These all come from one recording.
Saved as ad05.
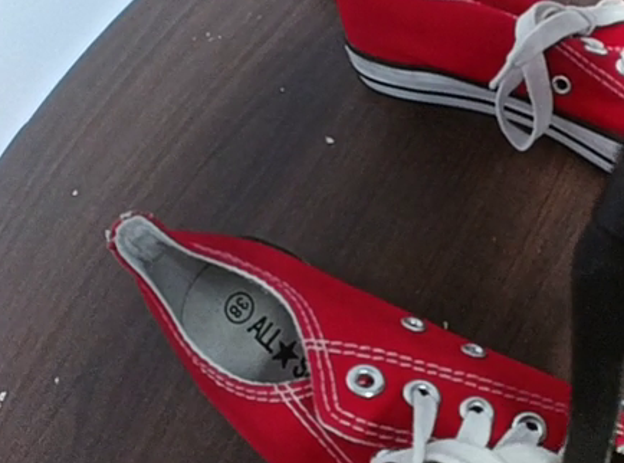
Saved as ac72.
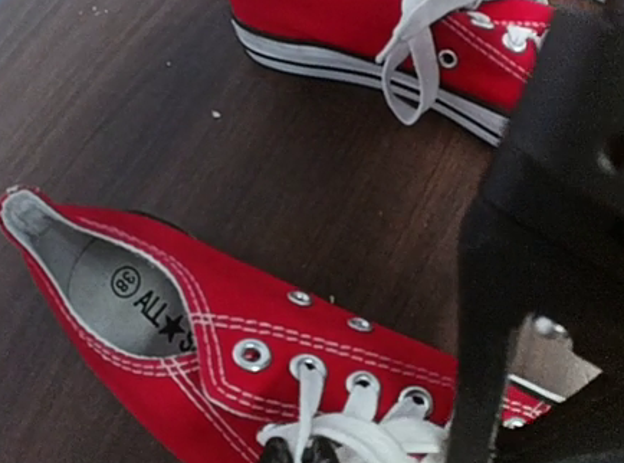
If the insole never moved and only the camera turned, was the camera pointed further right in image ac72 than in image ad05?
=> yes
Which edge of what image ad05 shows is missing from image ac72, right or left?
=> left
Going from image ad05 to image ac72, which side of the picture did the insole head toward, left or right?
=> left
